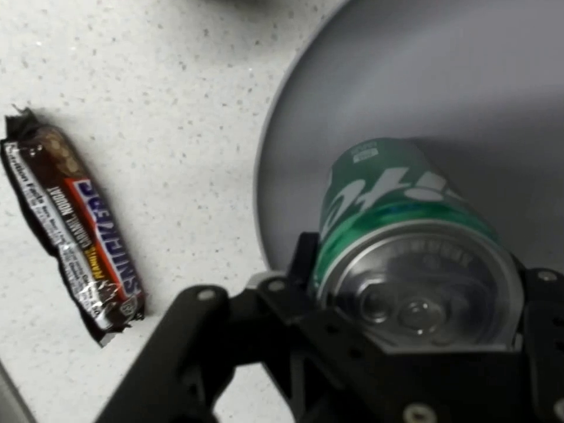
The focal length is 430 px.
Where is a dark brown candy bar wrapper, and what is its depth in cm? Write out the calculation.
Pixel: (64, 209)
Endpoints: (12, 116), (128, 322)
Size in pixels = sqrt((128 - 12)^2 + (322 - 116)^2) = 236 px
Physical size: about 12.5 cm
Distance from the camera = focal length * physical size / size in pixels = 430 * 12.5 / 236 = 22.8 cm
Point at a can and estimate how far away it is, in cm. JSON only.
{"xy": [415, 274], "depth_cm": 12.4}
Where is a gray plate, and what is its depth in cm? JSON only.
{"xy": [532, 86], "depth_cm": 20.7}
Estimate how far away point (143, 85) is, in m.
0.218
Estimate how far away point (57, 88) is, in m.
0.221
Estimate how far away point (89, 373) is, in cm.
30.3
